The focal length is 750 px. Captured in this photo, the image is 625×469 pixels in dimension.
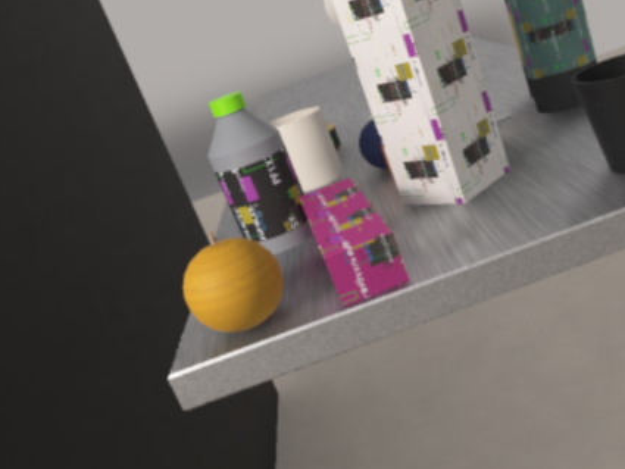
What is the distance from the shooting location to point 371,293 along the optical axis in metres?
0.525

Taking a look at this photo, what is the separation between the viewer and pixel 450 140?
619 millimetres

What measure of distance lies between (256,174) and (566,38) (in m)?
0.360

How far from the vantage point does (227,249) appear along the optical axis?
534 millimetres

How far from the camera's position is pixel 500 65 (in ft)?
3.876

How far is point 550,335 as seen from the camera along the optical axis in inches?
78.75

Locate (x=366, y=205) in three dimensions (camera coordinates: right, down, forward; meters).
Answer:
(0.043, -0.023, 0.592)

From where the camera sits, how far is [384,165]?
0.816 metres

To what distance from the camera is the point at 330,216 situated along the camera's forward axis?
0.599 meters

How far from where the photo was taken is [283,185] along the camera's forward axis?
2.248ft

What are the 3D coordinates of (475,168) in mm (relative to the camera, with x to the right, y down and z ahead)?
(140, -57, 640)

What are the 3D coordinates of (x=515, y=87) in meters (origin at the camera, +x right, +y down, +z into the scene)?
(0.271, -0.198, 0.990)

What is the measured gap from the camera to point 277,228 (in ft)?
2.262
